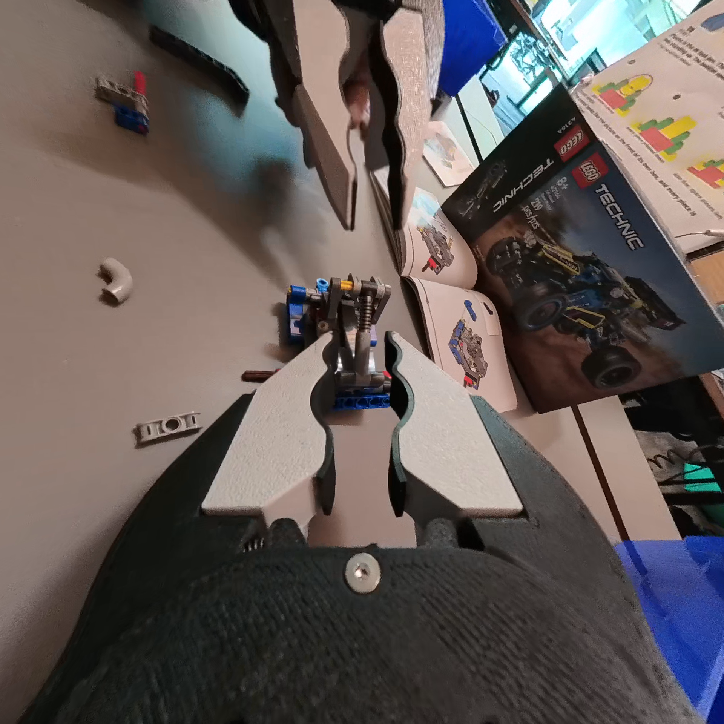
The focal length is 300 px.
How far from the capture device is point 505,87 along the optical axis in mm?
3686

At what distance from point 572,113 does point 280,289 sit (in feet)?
0.924

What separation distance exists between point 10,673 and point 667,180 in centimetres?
54.8

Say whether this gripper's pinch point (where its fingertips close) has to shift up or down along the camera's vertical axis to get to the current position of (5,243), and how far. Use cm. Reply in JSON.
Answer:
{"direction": "up", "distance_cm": 3.4}

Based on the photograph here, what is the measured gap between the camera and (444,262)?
0.957ft

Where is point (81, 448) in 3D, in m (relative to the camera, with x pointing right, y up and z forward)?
(-0.105, -0.032, 0.114)

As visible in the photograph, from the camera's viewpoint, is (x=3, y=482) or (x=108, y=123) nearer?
(x=3, y=482)

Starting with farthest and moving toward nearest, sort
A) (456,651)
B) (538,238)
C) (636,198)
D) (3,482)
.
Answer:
1. (538,238)
2. (636,198)
3. (3,482)
4. (456,651)

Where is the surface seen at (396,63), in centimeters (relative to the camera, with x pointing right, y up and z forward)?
(1.8, 15.3, 15.5)

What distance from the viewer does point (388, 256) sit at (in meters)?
0.270

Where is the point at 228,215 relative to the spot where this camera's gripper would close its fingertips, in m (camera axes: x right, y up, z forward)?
(-0.083, 0.077, 0.037)

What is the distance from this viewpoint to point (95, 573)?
0.341 ft

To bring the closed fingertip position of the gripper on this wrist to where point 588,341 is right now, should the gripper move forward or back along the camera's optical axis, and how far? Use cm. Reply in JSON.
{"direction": "forward", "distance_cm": 10.9}

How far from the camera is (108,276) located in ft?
0.461

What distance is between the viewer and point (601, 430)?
1.260 ft

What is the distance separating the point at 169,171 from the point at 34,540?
18.8 cm

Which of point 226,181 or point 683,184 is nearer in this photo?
point 226,181

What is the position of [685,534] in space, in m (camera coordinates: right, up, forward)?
(1.476, -0.786, 1.387)

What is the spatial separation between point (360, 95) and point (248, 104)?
0.101 meters

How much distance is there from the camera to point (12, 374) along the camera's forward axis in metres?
0.111

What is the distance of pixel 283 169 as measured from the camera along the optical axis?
234mm

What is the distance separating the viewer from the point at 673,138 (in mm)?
322

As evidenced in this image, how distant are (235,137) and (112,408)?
20.4 cm

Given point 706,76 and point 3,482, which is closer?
point 3,482

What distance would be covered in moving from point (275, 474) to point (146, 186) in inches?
7.28

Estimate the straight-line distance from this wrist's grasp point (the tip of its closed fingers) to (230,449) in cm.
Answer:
9.1

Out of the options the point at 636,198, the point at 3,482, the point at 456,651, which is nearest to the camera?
the point at 456,651
